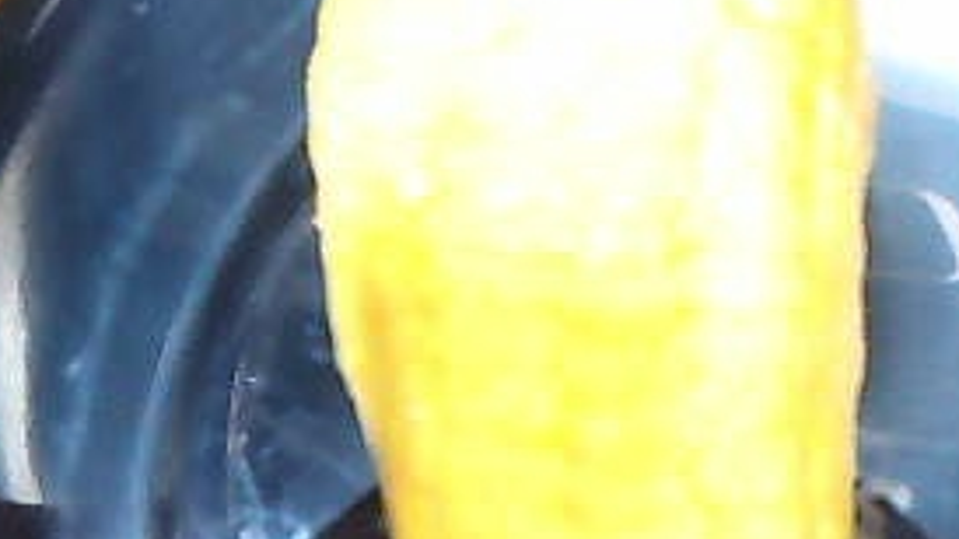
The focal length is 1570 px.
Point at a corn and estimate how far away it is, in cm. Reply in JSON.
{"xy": [600, 435], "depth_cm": 9.7}
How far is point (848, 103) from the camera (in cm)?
10.3
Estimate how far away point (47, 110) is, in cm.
15.2
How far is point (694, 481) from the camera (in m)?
0.098
